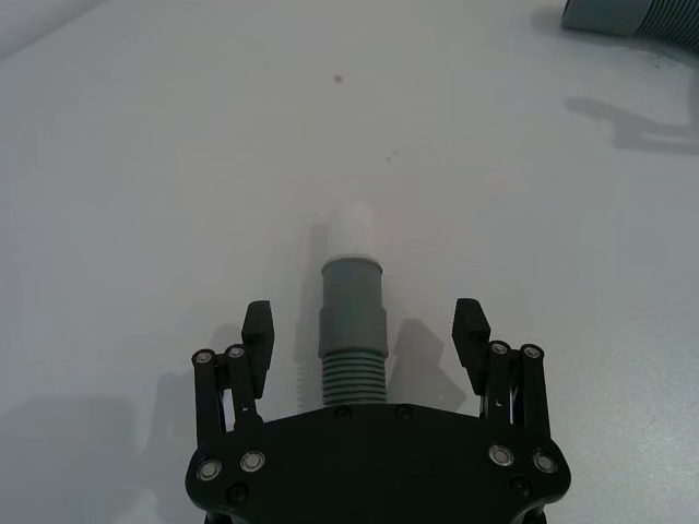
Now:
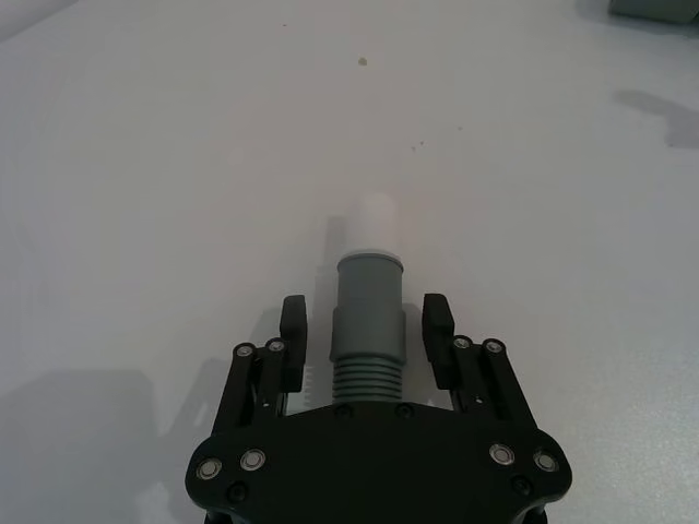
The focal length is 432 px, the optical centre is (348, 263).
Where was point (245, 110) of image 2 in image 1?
[228, 127]
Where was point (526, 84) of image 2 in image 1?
[490, 95]
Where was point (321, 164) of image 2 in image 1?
[302, 175]
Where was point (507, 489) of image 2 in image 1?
on the gripper
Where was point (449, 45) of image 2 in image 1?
[418, 60]
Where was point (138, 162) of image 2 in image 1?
[128, 179]
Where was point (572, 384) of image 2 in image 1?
hidden
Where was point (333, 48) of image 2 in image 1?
[310, 66]
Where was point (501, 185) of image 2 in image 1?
[469, 189]
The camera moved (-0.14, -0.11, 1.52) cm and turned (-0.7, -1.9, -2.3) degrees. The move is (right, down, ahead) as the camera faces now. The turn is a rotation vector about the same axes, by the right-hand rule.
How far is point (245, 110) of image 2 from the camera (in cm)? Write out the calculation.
In image 1: (228, 127)
Lens distortion: small
With the camera's turn undone = (228, 127) rotated by (0.7, 1.9, 2.3) degrees = (248, 118)
Disparity in y = 118 - 110 = 8 px, too small to triangulate
Depth by eye ≈ 22.7 cm
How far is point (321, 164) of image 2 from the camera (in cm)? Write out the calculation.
In image 1: (302, 175)
Lens distortion: small
With the camera's turn undone = (302, 175) rotated by (0.7, 1.9, 2.3) degrees = (320, 168)
Disparity in y = 168 - 164 = 4 px, too small to triangulate
Depth by eye ≈ 20.8 cm
